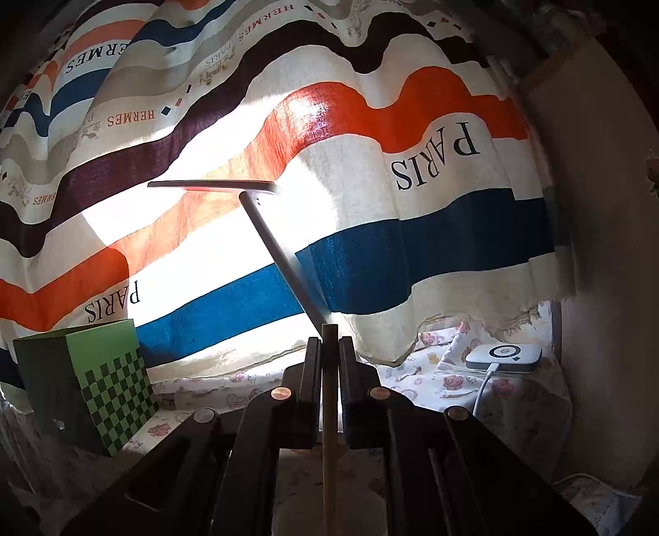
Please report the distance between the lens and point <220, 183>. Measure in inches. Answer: ~9.2 inches
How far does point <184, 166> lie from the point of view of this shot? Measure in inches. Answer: ~11.1 inches
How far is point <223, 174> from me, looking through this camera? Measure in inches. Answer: ~10.7 inches
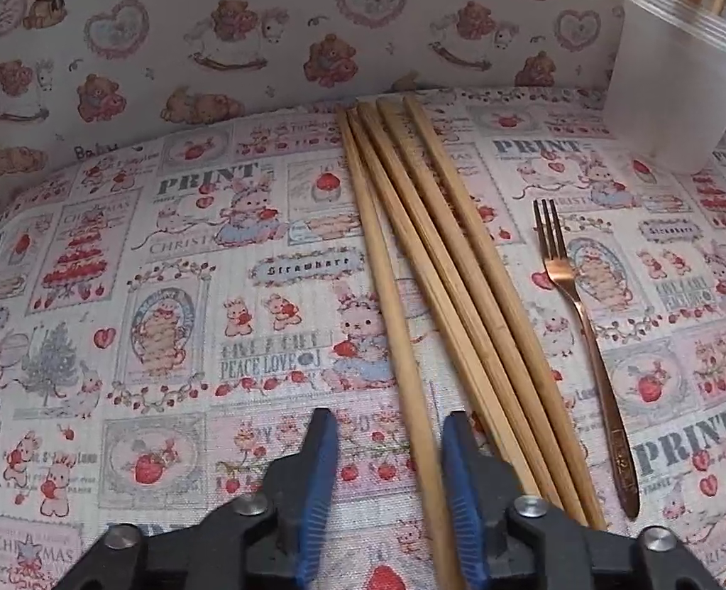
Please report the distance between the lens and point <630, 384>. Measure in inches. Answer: ~5.2 inches
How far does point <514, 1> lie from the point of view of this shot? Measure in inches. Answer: ~7.7 inches
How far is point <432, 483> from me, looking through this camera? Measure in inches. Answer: ~4.6 inches
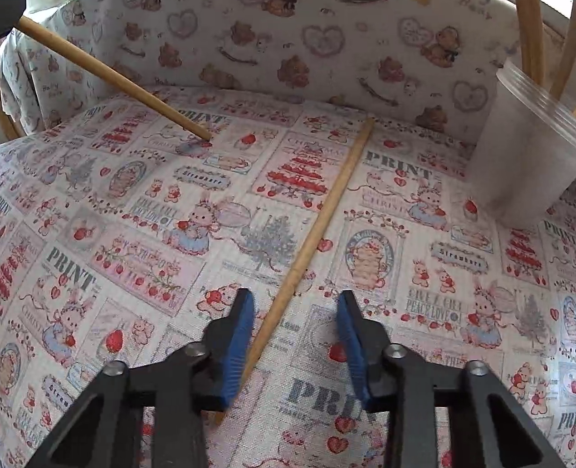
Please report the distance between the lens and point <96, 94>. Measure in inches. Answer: ~10.6 inches
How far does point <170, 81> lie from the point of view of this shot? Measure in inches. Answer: ~10.1 inches
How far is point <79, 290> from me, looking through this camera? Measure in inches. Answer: ~5.1 inches
